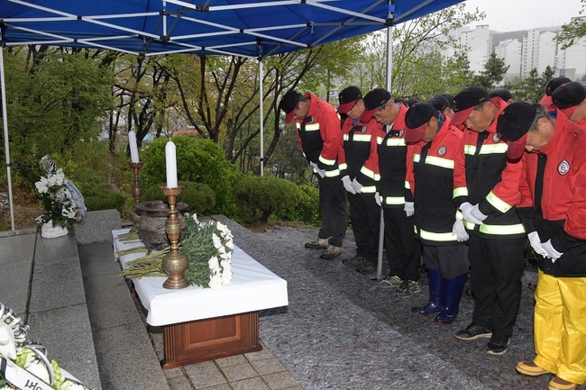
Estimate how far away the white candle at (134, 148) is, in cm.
500.0
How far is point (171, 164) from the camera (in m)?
3.264
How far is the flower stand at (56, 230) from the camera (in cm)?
678.1
